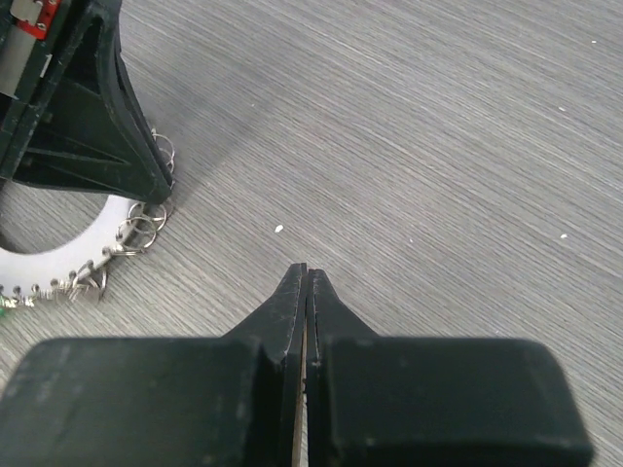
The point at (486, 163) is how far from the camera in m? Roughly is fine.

0.25

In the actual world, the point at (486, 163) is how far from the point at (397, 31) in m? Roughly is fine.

0.12

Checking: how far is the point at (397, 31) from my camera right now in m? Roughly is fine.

0.28

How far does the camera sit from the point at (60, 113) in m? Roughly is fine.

0.17

